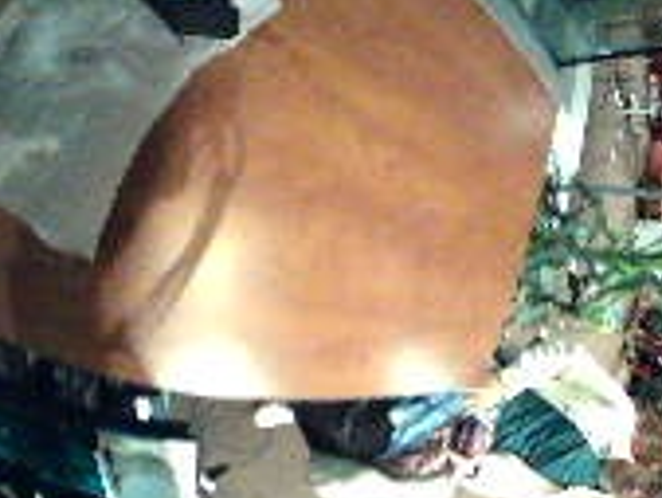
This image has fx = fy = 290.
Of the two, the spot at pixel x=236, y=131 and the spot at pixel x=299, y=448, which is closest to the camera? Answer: spot at pixel x=236, y=131
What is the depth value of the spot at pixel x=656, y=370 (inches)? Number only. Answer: 93.0
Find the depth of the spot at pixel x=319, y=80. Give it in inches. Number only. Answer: 11.2
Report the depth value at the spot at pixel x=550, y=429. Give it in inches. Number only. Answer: 23.9
